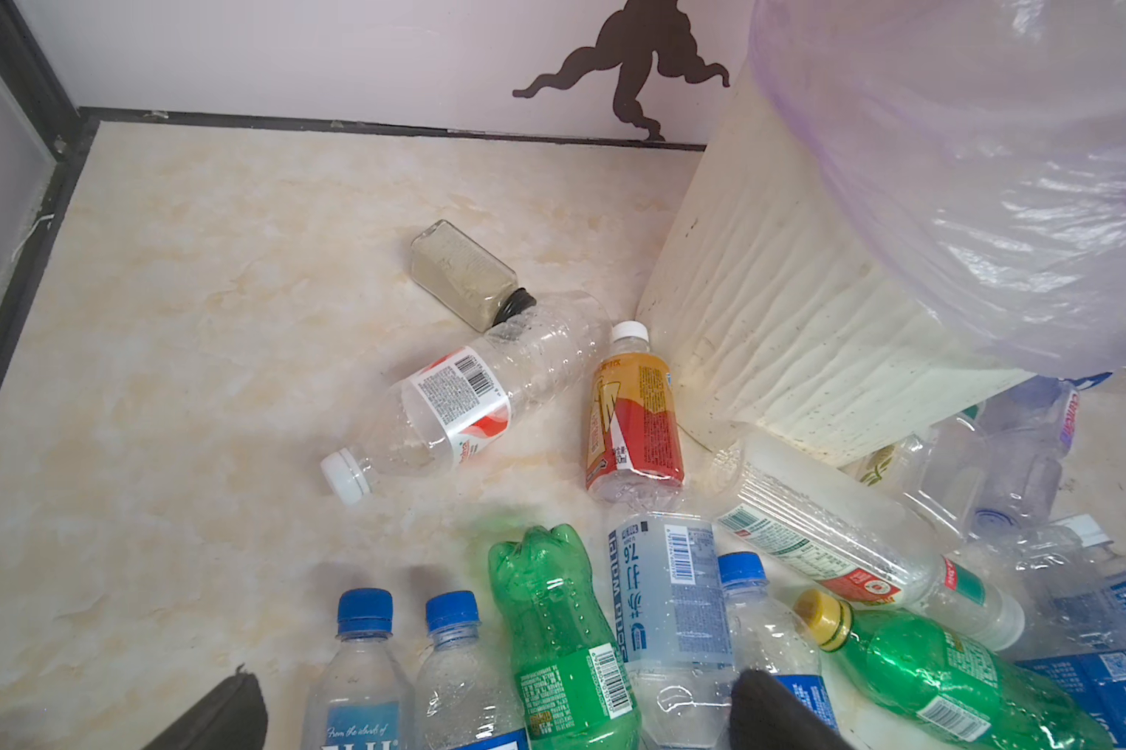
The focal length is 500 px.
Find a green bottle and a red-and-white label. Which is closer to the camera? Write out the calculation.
Green bottle: pixel (579, 703), depth ≈ 24.6 cm
Red-and-white label: pixel (461, 389), depth ≈ 31.5 cm
Depths: 24.6 < 31.5
Closer to the camera: green bottle
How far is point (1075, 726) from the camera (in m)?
0.271
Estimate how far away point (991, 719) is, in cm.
27.4
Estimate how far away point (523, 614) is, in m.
0.278
